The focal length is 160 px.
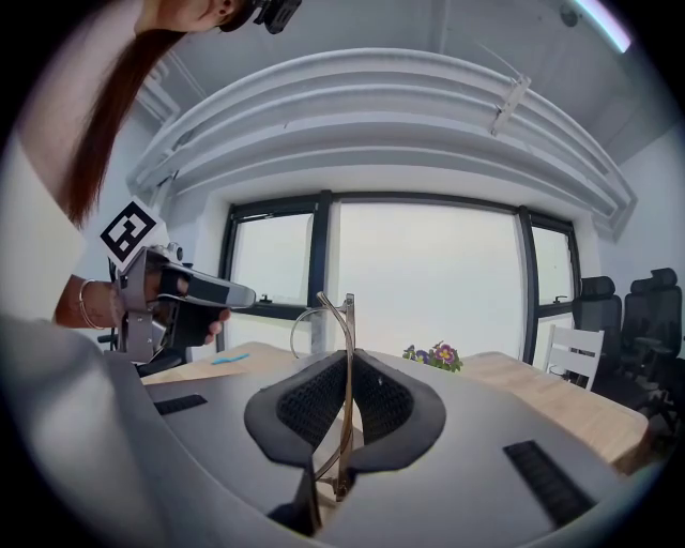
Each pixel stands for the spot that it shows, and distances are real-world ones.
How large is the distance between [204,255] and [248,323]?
65.5 cm

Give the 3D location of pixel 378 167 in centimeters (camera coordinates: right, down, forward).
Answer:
(17.6, -61.6, 84.6)

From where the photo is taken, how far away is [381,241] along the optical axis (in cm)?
113.0

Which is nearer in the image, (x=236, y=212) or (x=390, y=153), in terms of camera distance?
(x=390, y=153)

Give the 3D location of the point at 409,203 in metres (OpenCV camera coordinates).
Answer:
(0.462, -0.517, 1.128)

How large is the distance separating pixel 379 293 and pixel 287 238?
805mm

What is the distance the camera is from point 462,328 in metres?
0.983

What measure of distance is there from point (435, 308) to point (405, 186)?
877mm

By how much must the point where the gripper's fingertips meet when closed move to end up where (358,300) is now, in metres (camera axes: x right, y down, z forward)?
(0.075, 0.143, 1.004)

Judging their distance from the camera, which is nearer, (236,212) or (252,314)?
(252,314)

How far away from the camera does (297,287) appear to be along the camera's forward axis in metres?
1.151

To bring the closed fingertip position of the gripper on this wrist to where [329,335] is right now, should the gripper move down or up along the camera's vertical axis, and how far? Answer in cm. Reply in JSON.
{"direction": "down", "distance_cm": 39.7}

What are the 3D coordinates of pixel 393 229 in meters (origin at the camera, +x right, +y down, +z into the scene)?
(0.326, -0.309, 1.128)

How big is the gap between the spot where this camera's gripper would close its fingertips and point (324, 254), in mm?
984

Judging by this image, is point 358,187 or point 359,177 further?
point 358,187

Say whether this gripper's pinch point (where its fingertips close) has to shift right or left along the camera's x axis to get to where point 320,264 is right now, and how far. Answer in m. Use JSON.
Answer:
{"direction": "left", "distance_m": 0.177}

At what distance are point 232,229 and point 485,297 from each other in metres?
2.130

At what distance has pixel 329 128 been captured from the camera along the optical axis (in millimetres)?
805

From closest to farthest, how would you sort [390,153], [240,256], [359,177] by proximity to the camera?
[390,153], [359,177], [240,256]

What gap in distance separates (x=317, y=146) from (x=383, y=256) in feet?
2.900

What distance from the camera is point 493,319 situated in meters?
0.946

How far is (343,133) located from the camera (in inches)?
33.09

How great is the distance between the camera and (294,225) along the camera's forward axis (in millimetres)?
1188

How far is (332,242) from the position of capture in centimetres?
115.0

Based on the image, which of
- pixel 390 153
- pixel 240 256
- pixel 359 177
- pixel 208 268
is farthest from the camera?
pixel 240 256

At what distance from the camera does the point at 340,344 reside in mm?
1086

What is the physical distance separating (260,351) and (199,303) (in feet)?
2.351
